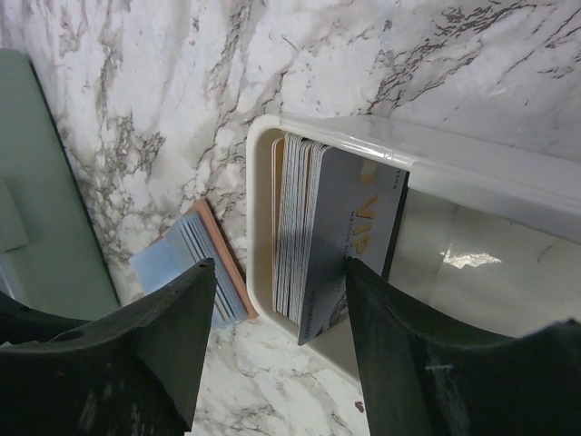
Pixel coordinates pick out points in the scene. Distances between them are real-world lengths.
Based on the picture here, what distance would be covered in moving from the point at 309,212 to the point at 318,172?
0.02 metres

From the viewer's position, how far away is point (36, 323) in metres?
0.29

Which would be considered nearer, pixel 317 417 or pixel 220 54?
pixel 220 54

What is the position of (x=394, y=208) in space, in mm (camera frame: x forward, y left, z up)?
(156, -44, 5)

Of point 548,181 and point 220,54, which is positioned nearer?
point 548,181

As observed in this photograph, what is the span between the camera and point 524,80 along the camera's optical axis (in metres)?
0.12

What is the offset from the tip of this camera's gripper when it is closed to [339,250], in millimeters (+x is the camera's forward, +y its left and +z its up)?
(-11, -23, 8)

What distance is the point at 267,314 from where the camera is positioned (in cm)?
16.7

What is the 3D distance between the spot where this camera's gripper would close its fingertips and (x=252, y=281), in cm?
2.3

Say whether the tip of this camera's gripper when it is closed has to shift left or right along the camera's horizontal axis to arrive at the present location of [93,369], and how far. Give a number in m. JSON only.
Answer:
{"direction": "left", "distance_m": 0.027}

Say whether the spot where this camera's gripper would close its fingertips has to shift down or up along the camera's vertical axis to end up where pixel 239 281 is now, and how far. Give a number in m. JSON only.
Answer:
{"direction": "down", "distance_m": 0.028}

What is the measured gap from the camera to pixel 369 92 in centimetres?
16.3

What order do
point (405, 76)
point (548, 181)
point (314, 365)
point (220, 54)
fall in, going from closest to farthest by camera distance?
point (548, 181) < point (405, 76) < point (220, 54) < point (314, 365)

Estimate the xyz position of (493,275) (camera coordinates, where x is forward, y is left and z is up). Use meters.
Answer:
(0.148, -0.084, -0.023)

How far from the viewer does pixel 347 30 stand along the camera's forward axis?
6.31 inches

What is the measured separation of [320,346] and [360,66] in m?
0.13

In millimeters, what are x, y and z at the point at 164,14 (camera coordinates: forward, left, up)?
(247, 90, 144)

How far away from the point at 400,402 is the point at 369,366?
0.03 m

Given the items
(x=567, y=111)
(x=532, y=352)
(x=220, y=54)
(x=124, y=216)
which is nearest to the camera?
(x=532, y=352)

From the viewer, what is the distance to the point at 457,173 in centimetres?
8.8

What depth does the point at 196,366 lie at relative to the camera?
0.12 metres

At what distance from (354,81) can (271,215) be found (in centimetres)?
7.7

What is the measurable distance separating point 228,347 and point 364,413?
0.512 feet

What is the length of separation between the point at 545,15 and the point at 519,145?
0.04 meters

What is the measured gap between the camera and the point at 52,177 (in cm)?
48.4

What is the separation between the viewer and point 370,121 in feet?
0.48

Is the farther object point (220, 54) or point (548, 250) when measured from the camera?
point (220, 54)
